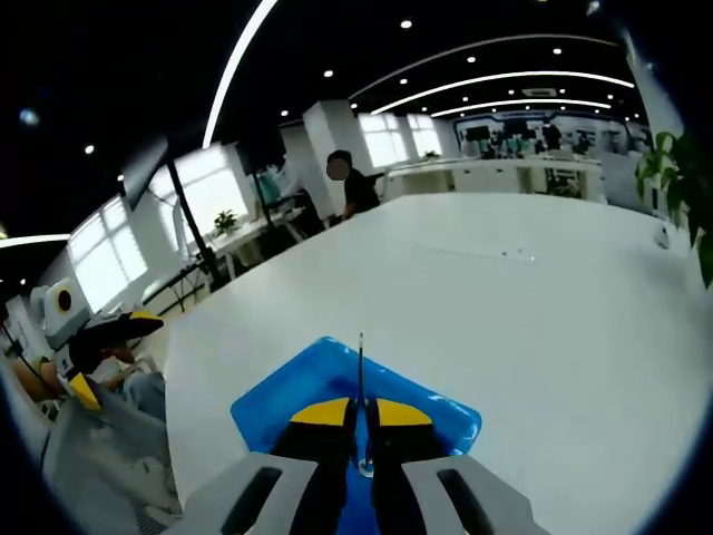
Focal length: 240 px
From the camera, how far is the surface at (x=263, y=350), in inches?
12.8 in.

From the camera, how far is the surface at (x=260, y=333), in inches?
14.5 in.

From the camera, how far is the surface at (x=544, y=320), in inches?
8.4 in.

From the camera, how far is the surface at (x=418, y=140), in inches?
211.6 in.

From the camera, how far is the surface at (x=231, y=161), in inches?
132.4 in.

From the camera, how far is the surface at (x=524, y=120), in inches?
119.6 in.

